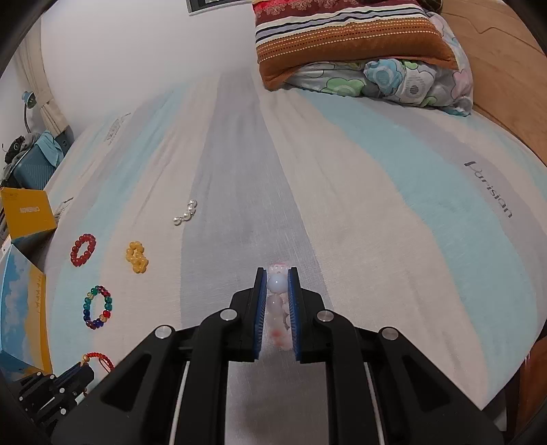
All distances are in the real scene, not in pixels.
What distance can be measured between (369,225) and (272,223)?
0.115 m

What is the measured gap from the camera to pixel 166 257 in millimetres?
234

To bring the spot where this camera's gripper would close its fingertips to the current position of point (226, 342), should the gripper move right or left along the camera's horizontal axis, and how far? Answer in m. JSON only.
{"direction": "left", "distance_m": 0.020}

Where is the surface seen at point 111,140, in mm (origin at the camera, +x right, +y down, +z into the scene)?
(-717, -357, 639)

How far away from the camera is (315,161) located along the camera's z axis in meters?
0.324

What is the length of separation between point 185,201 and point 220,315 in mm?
265

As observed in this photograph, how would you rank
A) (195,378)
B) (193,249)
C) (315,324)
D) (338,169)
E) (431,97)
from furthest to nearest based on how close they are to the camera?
(431,97), (338,169), (193,249), (315,324), (195,378)

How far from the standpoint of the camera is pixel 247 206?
0.897ft

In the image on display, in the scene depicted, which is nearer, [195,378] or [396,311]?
[195,378]

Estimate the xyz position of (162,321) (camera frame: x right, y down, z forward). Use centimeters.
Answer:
(-12.4, 10.4, 18.1)

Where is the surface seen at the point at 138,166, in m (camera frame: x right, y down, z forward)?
(-0.343, -0.138, 0.420)

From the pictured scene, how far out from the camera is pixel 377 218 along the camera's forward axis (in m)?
0.236

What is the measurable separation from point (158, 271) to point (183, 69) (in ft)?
3.544

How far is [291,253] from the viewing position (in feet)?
0.726

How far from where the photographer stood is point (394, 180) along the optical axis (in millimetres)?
274

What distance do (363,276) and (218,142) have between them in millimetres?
391

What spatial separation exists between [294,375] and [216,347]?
0.129 metres

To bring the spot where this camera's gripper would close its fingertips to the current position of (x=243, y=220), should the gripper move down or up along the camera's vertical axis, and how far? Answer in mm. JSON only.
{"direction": "up", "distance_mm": 40}

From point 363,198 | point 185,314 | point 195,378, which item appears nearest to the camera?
point 195,378

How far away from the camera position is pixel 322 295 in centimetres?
18.7

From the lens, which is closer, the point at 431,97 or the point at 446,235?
the point at 446,235

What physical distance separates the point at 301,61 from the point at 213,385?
758 mm

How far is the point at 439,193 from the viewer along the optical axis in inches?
9.67

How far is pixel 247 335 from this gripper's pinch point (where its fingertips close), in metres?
0.064

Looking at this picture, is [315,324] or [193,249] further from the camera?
[193,249]

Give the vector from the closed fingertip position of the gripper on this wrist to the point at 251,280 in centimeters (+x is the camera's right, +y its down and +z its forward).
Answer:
(-2.9, 2.0, 7.7)

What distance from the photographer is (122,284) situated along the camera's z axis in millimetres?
212
